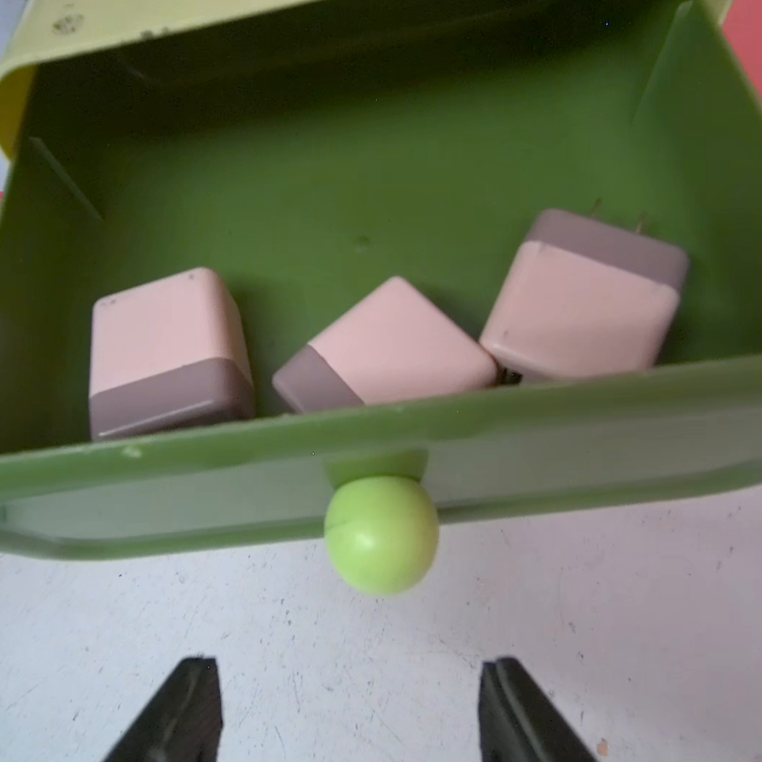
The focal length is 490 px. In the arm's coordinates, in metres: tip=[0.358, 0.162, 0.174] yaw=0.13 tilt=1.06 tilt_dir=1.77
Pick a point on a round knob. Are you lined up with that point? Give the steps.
Round knob: at (382, 533)
Spot straight below the gripper: (403, 730)
Error right in the image ~ 0.005 m (measured parallel to the ground, though from here the point appears left of the landing spot)
Error up in the image ~ 0.023 m
Image right, in the arm's axes = (cos(yaw), sin(yaw)) = (cos(0.13), sin(0.13)) = (0.992, 0.130)
Image up, in the arm's axes = (-sin(yaw), cos(yaw)) = (-0.130, 0.992)
Move = error right * image right + error up * image up = 0.005 * (0.992, 0.130) + 0.023 * (-0.130, 0.992) = (0.002, 0.023) m
New position = tip + move = (0.358, 0.162) + (0.002, 0.023) = (0.360, 0.185) m
Length of the move = sqrt(0.002**2 + 0.023**2) = 0.023 m
Lined up (within 0.02 m)? 0.023 >= 0.02, so no
